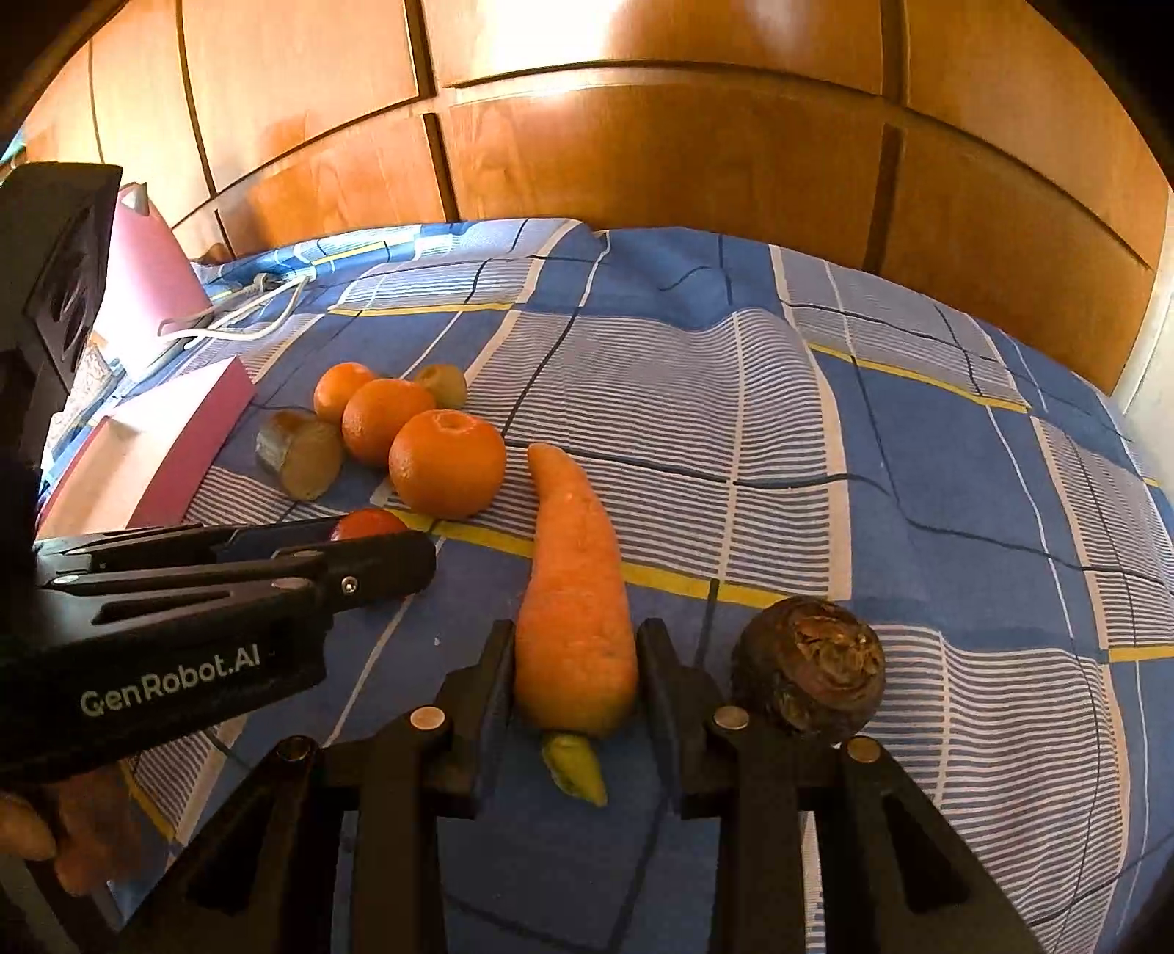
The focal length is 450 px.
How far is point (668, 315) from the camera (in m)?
0.234
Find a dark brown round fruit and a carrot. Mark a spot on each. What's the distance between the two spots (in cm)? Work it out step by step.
Dark brown round fruit: at (805, 667), depth: about 9.3 cm
Carrot: at (577, 677), depth: about 9.5 cm
Difference across the image: about 5.4 cm
Depth difference = 9.5 - 9.3 = 0.2 cm
Straight-line distance = sqrt(difference across the image^2 + depth difference^2) = sqrt(5.4^2 + 0.2^2) = 5.4 cm
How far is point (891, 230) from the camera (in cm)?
25.2
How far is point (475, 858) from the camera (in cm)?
8.5
